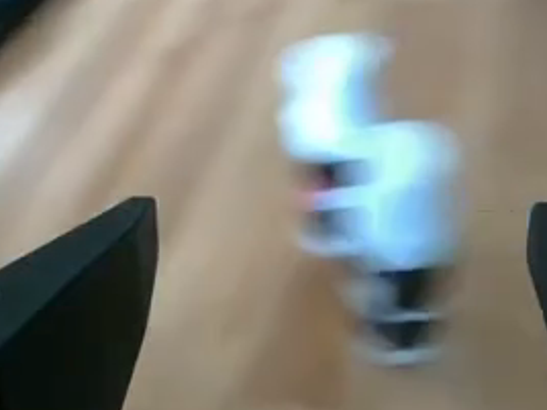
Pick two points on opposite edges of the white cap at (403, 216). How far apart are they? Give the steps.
Actual size ~ 4.6 cm
Endpoints: (402, 269), (406, 124)
Size in pixels = sqrt((406 - 402)**2 + (269 - 124)**2) = 145 px
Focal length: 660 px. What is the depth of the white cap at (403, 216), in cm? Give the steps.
Distance from the camera = focal length * actual size / size in pixels = 660 * 4.6 / 145 = 20.9 cm
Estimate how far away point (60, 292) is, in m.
0.072
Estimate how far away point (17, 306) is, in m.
0.068
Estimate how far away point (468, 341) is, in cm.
25.7
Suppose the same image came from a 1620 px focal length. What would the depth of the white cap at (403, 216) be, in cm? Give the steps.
Distance from the camera = focal length * actual size / size in pixels = 1620 * 4.6 / 145 = 51.4 cm
